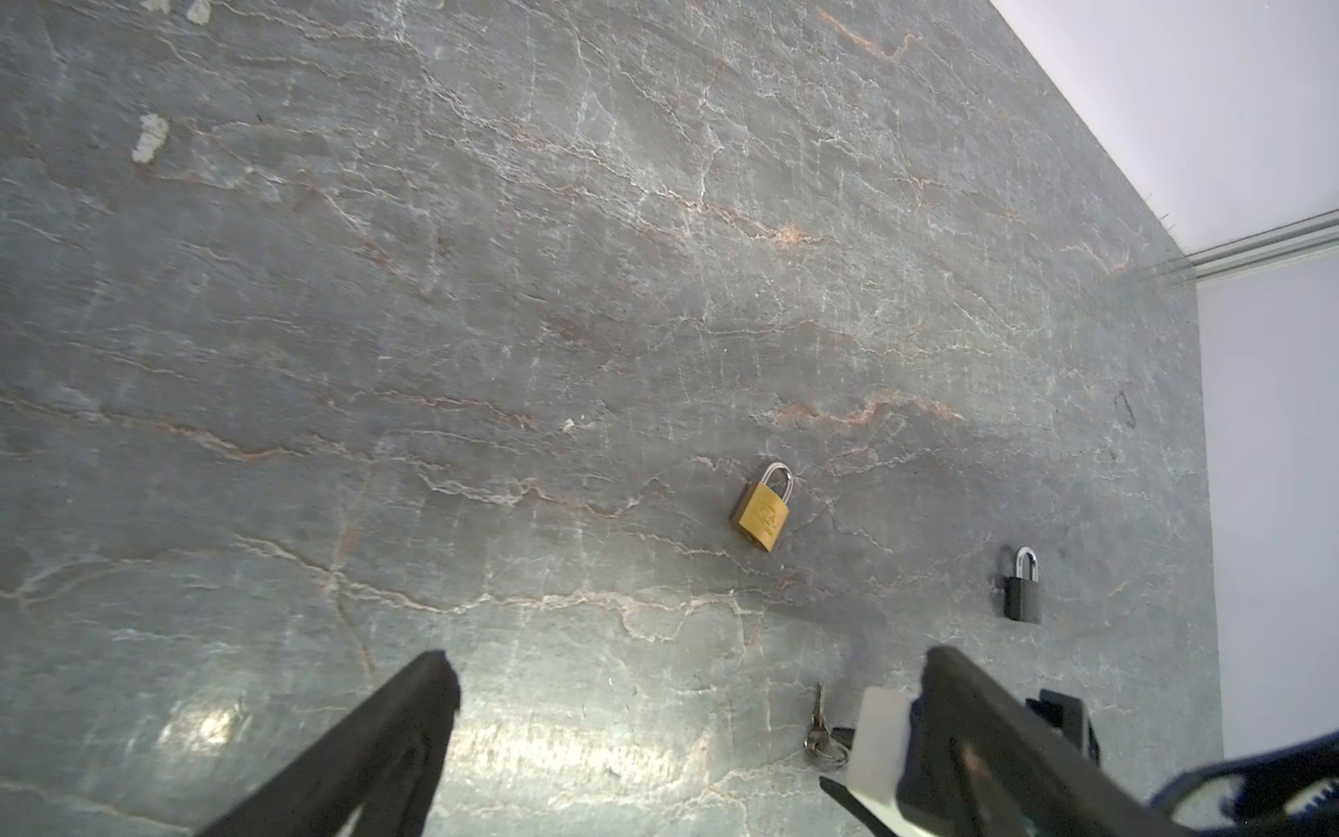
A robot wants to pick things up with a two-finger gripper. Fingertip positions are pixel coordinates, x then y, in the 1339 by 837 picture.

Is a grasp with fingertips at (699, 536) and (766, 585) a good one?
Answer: No

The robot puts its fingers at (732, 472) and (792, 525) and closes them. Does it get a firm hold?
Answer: Yes

